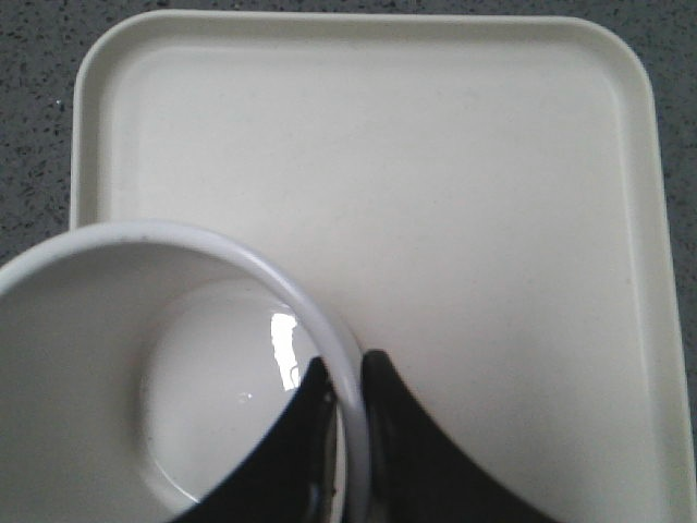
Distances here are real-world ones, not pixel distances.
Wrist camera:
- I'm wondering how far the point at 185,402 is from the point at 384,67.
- A straight line from the point at 384,67 to the point at 185,402 would be 5.8 inches long.
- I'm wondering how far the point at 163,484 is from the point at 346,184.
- A straight line from the point at 346,184 to the point at 163,484 would be 4.8 inches long.
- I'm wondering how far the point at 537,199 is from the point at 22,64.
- A straight line from the point at 22,64 to the point at 537,199 would be 8.1 inches long.
